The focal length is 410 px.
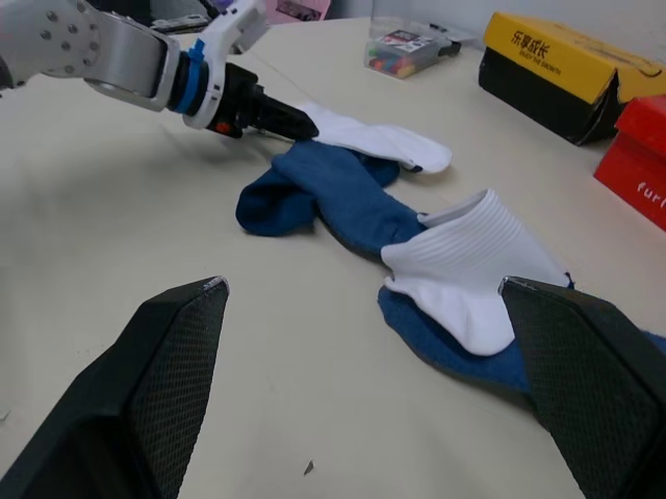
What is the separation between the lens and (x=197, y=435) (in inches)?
3.15

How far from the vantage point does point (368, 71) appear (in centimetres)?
58.8

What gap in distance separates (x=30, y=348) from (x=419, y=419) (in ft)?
0.711

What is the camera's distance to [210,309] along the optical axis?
88mm

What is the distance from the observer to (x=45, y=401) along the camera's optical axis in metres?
0.203

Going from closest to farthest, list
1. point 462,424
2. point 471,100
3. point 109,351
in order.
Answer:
point 109,351 < point 462,424 < point 471,100

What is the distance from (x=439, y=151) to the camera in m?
0.405

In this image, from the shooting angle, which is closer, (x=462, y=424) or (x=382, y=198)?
(x=462, y=424)

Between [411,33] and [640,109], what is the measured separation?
0.339 meters

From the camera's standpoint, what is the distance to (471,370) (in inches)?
9.05

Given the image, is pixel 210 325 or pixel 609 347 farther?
pixel 210 325

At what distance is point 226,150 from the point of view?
388mm

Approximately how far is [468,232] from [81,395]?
0.236 metres

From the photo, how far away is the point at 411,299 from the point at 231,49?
0.258m

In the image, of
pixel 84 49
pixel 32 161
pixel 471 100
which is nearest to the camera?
pixel 84 49

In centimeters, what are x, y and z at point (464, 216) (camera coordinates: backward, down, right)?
(-25.3, -2.0, 8.3)

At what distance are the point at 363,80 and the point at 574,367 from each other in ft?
1.799

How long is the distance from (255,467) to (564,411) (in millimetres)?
158

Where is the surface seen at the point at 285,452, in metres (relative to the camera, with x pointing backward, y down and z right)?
(-0.198, 0.100, -0.022)

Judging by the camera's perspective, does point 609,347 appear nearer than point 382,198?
Yes

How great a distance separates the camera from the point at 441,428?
0.216 metres

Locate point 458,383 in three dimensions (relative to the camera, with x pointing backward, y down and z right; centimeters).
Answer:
(-23.8, 7.9, 7.5)

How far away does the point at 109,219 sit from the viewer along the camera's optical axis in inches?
11.88
